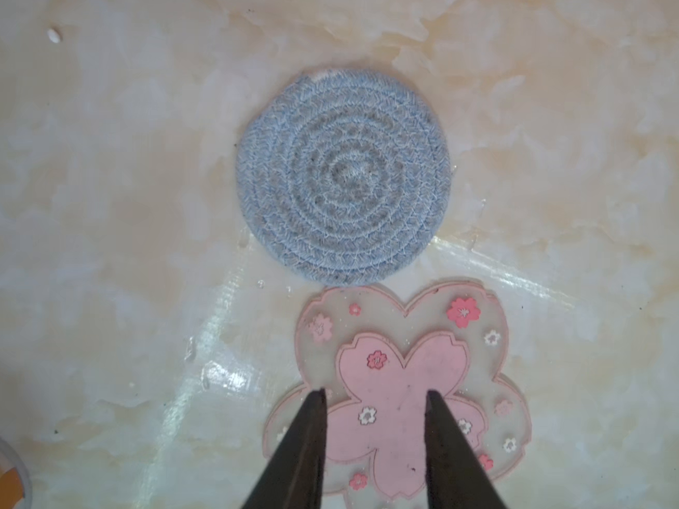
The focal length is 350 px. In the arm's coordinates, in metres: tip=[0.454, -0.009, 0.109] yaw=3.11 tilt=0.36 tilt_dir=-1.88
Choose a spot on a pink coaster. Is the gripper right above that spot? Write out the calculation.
Pink coaster: at (379, 351)
Where the gripper would land: (357, 286)
Gap right in the picture ≈ 0.012 m
Gap up in the picture ≈ -0.037 m
Picture right, in the arm's axes = (cos(yaw), sin(yaw)) = (cos(3.11), sin(3.11)) = (-1.000, 0.032)
Picture up, in the arm's axes = (-sin(yaw), cos(yaw)) = (-0.032, -1.000)
Move = gap right × picture right + gap up × picture up = 0.012 × (-1.000, 0.032) + (-0.037) × (-0.032, -1.000) = (-0.011, 0.037) m
Goal = tip + move = (0.454, -0.009) + (-0.011, 0.037) = (0.443, 0.028) m
Length of the move = √((-0.011)² + 0.037²) = 0.039 m
Lined up (within 0.02 m)? 0.039 ≥ 0.02, so no
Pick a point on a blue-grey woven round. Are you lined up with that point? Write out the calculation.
Blue-grey woven round: at (341, 156)
Where the gripper would land: (357, 286)
Gap right in the picture ≈ -0.007 m
Gap up in the picture ≈ 0.065 m
Picture right, in the arm's axes = (cos(yaw), sin(yaw)) = (cos(3.11), sin(3.11)) = (-1.000, 0.032)
Picture up, in the arm's axes = (-sin(yaw), cos(yaw)) = (-0.032, -1.000)
Move = gap right × picture right + gap up × picture up = -0.007 × (-1.000, 0.032) + 0.065 × (-0.032, -1.000) = (0.005, -0.065) m
Goal = tip + move = (0.454, -0.009) + (0.005, -0.065) = (0.459, -0.074) m
Length of the move = √(0.005² + (-0.065)²) = 0.065 m
Lined up (within 0.02 m)? 0.065 ≥ 0.02, so no
